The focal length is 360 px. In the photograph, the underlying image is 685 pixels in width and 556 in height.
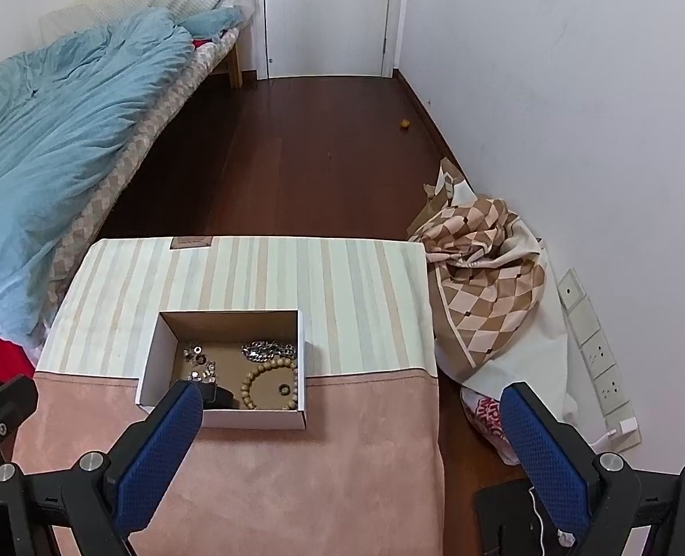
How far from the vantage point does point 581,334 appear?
69.6 cm

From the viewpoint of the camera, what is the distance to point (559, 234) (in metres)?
0.78

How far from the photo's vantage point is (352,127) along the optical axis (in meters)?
1.73

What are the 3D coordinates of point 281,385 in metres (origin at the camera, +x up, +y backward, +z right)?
(-0.128, -0.411, -0.072)

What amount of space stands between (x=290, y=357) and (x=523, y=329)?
0.60m

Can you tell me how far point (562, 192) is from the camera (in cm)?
75.1

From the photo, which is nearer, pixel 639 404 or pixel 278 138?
pixel 639 404

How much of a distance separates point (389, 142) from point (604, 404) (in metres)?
1.45

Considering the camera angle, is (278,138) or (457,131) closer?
(457,131)

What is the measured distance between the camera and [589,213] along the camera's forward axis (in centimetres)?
66.0

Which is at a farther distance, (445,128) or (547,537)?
(445,128)

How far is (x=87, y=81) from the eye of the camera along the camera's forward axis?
3.047 ft

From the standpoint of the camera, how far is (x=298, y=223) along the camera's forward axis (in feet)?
4.12

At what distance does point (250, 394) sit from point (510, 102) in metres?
1.07

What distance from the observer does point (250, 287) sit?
0.51 metres

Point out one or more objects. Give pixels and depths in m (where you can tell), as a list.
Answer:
- checked cloth (487, 265): 0.822 m
- black case (222, 397): 0.367 m
- bead bracelet (269, 384)

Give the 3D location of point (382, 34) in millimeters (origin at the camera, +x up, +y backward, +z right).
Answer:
(1631, -1992, 260)

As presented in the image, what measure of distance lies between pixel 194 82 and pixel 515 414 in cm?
150.8
